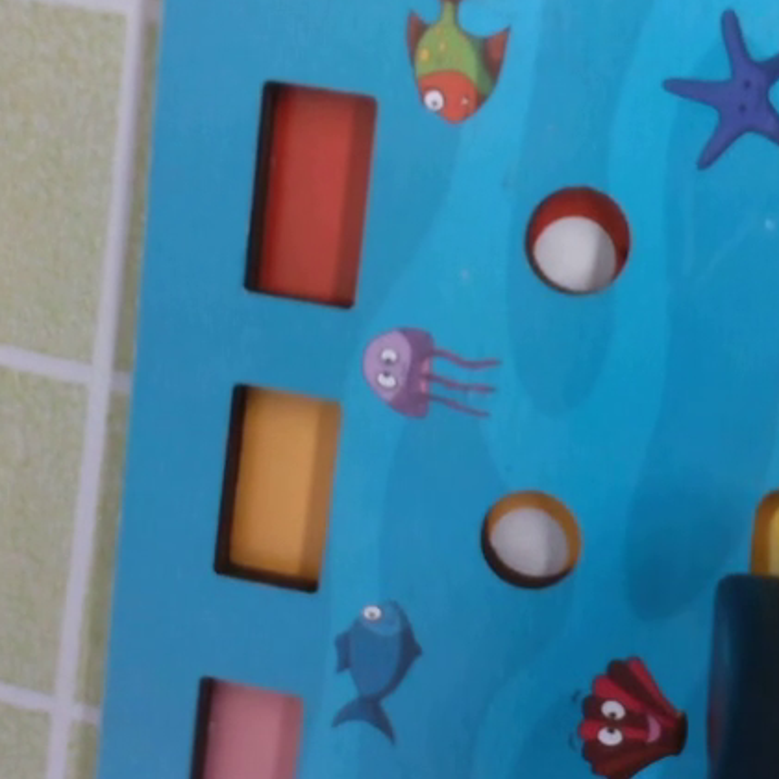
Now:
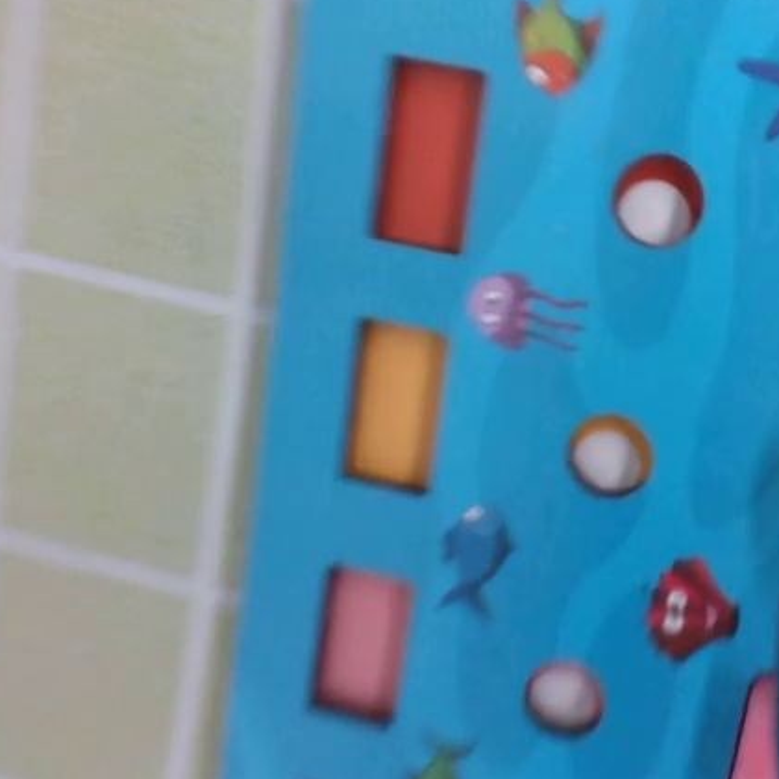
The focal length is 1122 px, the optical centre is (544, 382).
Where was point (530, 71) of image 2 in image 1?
[426, 96]
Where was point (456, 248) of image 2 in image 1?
[347, 301]
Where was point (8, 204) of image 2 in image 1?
out of view
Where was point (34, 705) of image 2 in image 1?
out of view
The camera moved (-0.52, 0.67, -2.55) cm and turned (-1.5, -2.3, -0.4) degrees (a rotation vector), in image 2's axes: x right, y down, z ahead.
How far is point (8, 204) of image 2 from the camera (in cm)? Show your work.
Same point in image 1: out of view, so can't triangulate
Depth ≈ 19.2 cm
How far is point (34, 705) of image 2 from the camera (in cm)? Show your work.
Same point in image 1: out of view, so can't triangulate
Depth ≈ 20.9 cm
